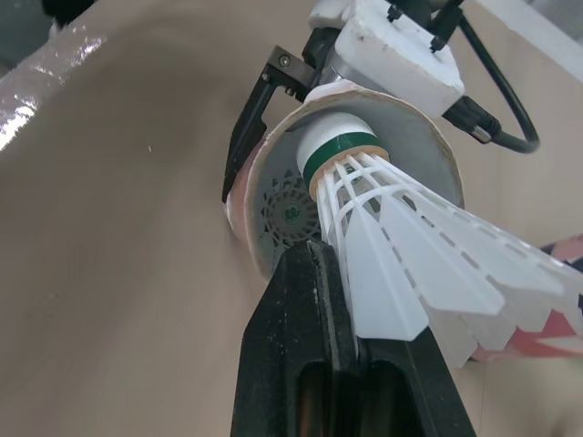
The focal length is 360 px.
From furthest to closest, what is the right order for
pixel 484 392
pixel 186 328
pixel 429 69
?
pixel 484 392
pixel 186 328
pixel 429 69

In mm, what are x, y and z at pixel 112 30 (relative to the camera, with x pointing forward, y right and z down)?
(262, -135, -140)

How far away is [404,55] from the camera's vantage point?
11.8cm

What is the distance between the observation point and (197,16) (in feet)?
0.978

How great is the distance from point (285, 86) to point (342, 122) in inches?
3.27

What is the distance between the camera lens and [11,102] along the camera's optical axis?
21.3 centimetres

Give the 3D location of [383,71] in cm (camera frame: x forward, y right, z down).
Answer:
(12.0, 3.0, -5.0)

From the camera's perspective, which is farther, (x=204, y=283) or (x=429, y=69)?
(x=204, y=283)

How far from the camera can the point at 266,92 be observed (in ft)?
0.602

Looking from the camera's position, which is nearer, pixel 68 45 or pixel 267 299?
pixel 267 299

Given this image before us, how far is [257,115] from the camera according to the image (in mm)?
187

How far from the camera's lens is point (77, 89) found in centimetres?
23.3

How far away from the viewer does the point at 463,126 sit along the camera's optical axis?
0.149 m

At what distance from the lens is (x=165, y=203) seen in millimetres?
221

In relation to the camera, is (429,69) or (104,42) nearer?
(429,69)

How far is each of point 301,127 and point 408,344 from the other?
0.258 ft

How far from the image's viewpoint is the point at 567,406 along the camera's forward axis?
0.279 meters

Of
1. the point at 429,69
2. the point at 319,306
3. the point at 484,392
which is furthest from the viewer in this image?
the point at 484,392

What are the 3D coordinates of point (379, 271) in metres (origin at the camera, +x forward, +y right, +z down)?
(0.066, 0.016, 0.010)

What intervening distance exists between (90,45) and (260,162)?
217 millimetres

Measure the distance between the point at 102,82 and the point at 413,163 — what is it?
0.724 feet

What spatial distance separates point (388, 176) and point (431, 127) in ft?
0.140
